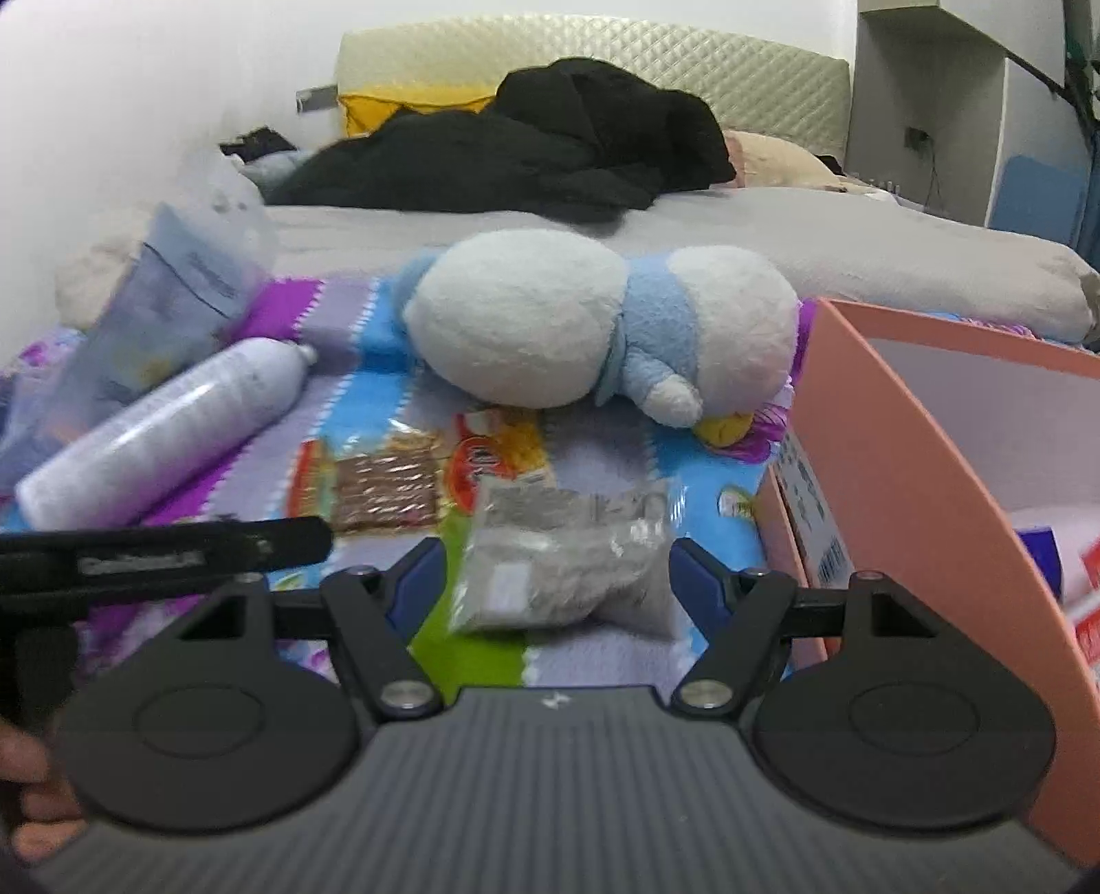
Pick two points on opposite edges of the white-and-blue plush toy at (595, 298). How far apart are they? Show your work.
Real size ≈ 8.5 cm
Endpoints: (587, 393), (600, 243)
Apparent size = sqrt((600 - 587)^2 + (393 - 243)^2) = 151 px
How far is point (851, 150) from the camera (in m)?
1.46
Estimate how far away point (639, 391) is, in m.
0.26
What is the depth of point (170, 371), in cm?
25.1
